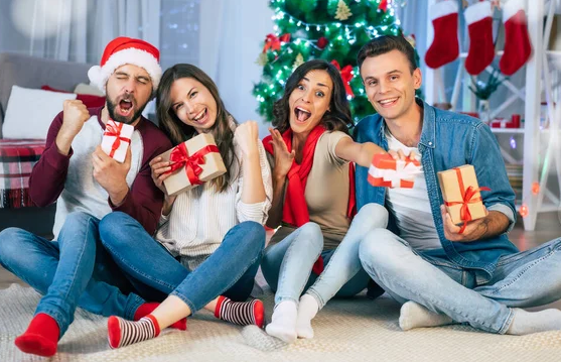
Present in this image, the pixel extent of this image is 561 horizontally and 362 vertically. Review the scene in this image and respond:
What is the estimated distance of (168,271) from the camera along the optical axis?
1.84 meters

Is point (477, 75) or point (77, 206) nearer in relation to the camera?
point (77, 206)

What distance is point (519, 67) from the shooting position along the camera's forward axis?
3.88 m

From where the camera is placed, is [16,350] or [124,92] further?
[124,92]

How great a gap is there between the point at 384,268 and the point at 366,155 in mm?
309

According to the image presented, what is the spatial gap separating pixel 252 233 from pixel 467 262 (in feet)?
1.94

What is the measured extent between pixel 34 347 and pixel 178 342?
0.35 m

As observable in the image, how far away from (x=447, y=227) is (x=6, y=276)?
1653 millimetres

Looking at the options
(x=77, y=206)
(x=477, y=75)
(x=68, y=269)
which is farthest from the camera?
(x=477, y=75)

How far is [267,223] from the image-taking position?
224cm

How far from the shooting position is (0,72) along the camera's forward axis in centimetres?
412

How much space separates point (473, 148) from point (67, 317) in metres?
1.15

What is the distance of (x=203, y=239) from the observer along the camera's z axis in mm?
2003

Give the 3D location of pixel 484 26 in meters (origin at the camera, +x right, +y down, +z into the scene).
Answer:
(1.16, -0.88, 4.09)

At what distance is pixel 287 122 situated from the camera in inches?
90.0

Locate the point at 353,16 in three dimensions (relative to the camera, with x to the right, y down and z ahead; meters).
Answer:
(0.39, -0.88, 3.83)

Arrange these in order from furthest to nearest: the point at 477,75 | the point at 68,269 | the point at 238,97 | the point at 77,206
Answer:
the point at 238,97 → the point at 477,75 → the point at 77,206 → the point at 68,269

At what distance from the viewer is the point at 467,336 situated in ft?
6.00

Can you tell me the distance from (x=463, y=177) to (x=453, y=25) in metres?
2.65

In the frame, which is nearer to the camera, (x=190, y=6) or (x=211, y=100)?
(x=211, y=100)

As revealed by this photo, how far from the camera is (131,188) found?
2.03m

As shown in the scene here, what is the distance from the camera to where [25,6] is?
4.65 metres

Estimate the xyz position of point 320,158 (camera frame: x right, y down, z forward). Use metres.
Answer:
(0.12, -0.07, 2.13)
